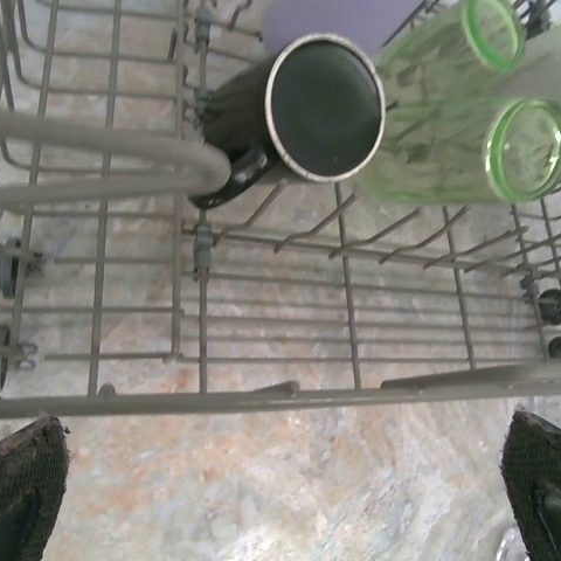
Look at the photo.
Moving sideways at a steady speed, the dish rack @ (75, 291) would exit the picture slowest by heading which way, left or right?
right

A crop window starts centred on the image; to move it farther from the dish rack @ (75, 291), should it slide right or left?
right

